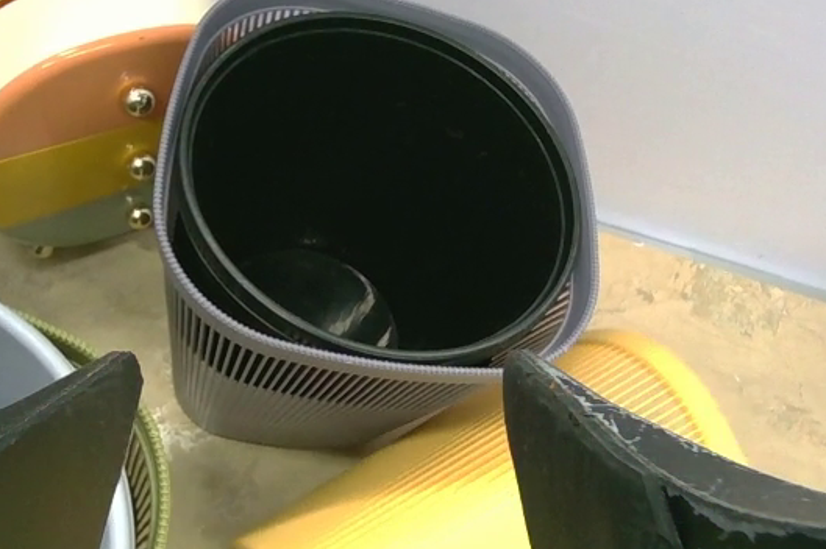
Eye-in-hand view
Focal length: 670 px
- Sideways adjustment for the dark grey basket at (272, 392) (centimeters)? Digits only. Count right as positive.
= -4.1
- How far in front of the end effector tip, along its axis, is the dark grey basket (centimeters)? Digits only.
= 11.6
